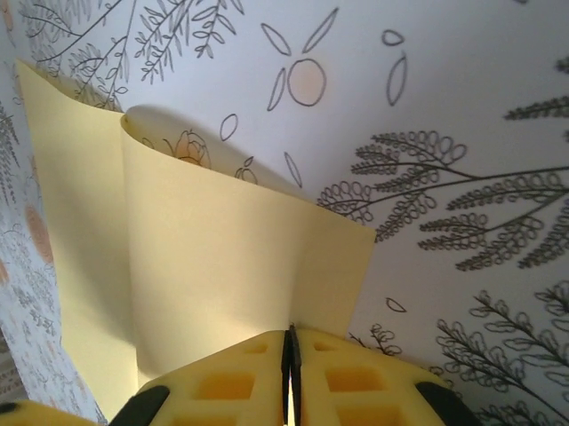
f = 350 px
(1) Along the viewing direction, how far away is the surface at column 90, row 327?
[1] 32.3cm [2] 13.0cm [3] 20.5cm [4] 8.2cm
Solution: 3
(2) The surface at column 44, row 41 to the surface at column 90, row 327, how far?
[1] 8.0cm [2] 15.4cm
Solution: 2
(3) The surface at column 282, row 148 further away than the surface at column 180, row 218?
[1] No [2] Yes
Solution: 1
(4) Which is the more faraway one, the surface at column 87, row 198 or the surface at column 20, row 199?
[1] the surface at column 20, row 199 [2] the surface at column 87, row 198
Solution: 1
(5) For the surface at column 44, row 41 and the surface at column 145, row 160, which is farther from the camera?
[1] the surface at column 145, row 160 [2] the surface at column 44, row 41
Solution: 2
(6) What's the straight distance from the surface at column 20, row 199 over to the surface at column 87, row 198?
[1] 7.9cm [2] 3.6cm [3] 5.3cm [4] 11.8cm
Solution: 4
